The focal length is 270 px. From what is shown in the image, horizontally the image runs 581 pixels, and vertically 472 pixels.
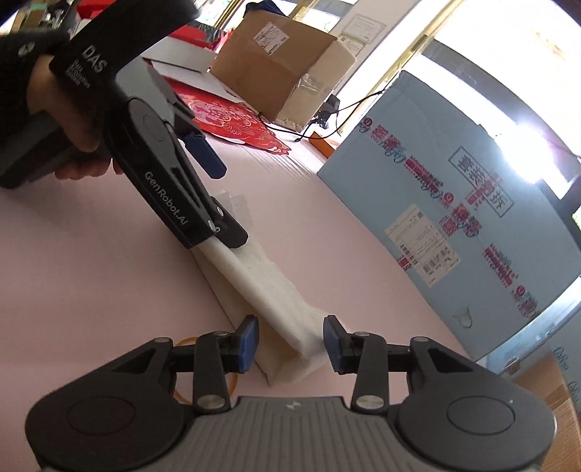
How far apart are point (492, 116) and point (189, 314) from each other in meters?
2.70

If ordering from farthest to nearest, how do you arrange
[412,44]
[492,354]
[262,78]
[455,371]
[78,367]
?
[412,44], [262,78], [492,354], [78,367], [455,371]

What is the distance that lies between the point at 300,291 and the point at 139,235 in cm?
14.4

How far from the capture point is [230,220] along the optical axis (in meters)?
0.18

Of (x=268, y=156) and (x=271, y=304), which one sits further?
(x=268, y=156)

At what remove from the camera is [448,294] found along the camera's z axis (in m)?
0.40

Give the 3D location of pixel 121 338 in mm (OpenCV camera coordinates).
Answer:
(-91, 43, 121)

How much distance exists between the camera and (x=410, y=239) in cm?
43.4

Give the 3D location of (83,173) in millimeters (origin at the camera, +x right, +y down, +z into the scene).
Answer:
(-137, -57, 134)

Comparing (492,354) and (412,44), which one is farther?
(412,44)

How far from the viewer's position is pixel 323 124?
97.6 cm

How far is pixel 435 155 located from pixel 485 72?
2469 millimetres

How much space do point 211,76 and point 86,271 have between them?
80.1 centimetres

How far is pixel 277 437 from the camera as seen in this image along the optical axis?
4.4 centimetres

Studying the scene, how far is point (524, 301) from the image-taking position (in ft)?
1.05

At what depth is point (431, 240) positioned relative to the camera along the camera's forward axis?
0.41m

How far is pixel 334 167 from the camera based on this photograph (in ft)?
1.62
